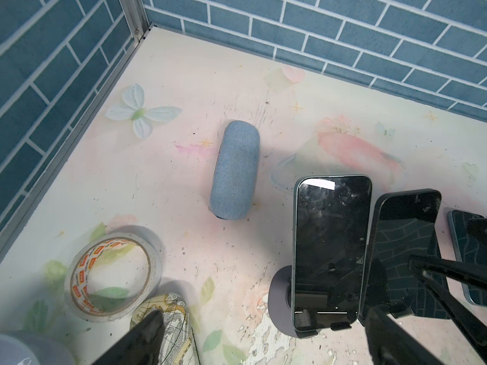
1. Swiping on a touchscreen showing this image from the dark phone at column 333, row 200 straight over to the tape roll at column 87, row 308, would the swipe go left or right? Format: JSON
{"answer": "left"}
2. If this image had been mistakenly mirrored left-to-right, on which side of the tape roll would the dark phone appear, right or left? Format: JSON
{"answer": "left"}
